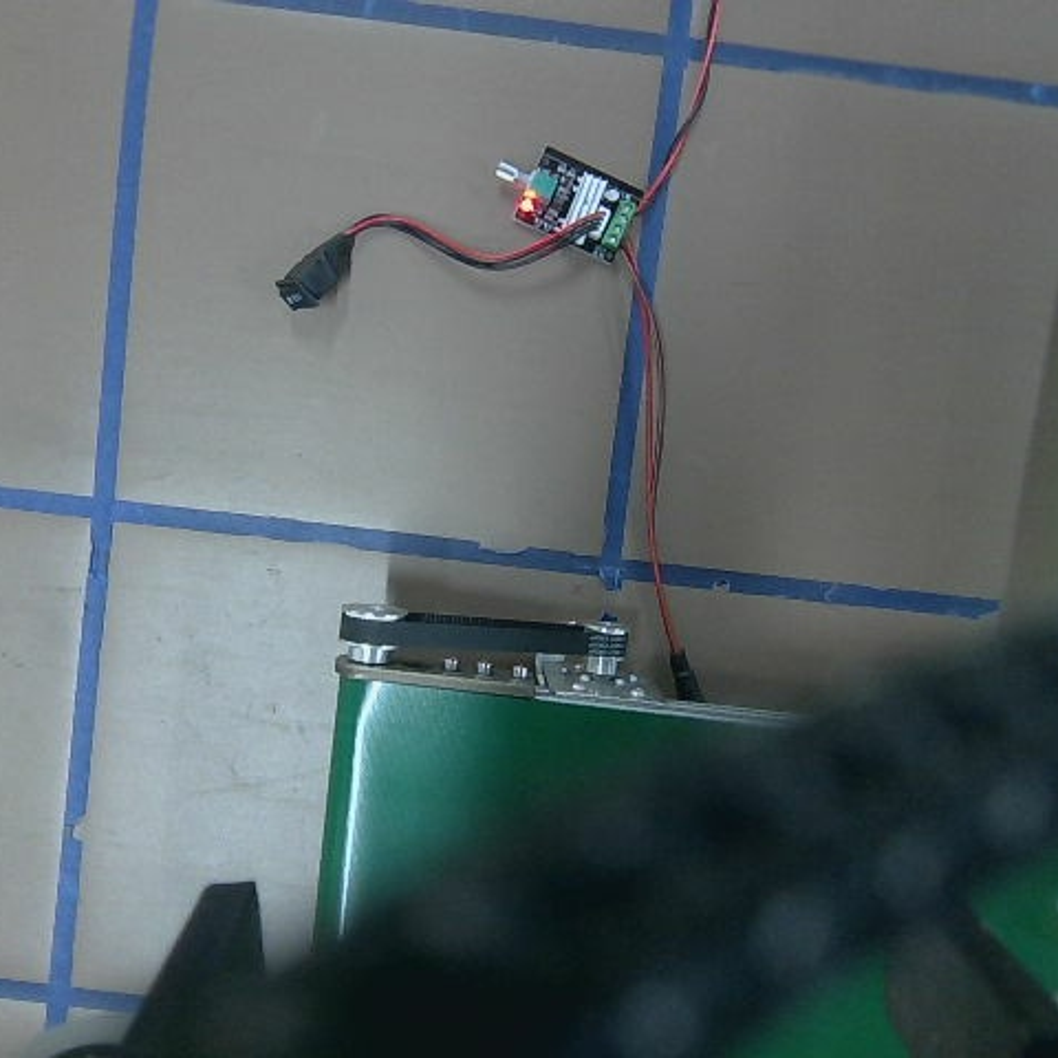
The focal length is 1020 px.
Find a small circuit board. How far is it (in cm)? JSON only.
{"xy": [563, 188], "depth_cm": 45.9}
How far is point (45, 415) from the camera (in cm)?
47.1
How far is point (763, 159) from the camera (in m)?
0.464
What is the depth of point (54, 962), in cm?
49.3
